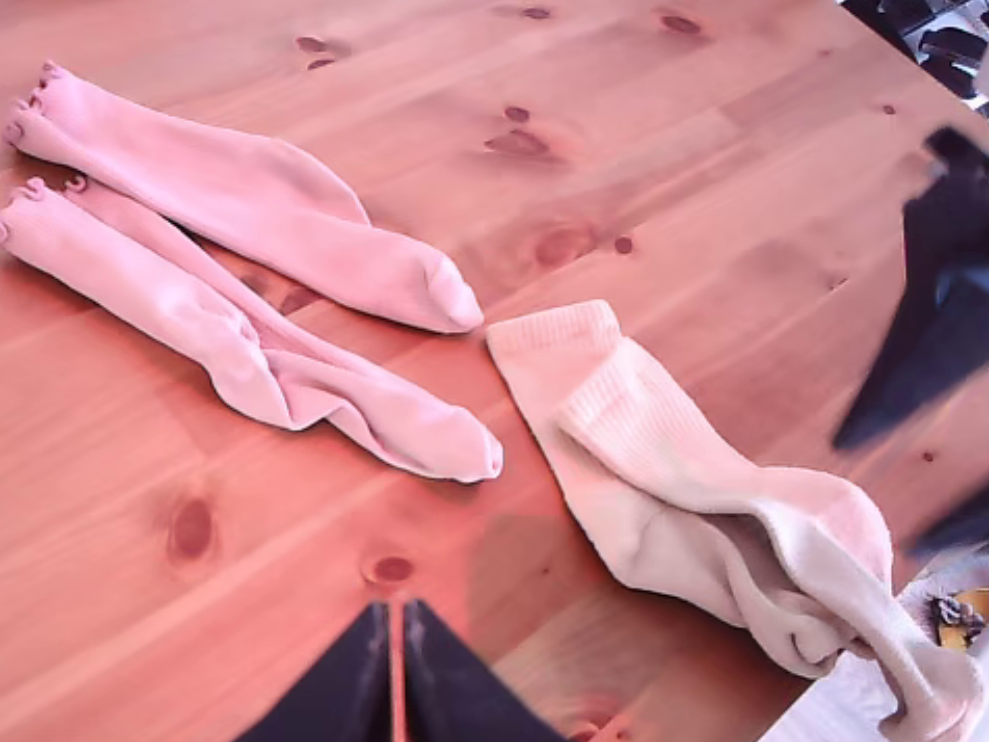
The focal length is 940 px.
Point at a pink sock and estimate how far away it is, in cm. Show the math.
Position in the image: (275, 373)
Edge pixels: (14, 196), (463, 481)
Size in pixels = √((463 - 14)² + (481 - 196)²) = 532 px
True size ≈ 23.5 cm
Distance from the camera = focal length × true size / size in pixels = 940 × 23.5 / 532 = 41.5 cm
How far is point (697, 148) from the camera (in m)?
0.583
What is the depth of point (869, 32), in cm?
70.2
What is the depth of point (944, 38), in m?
1.377
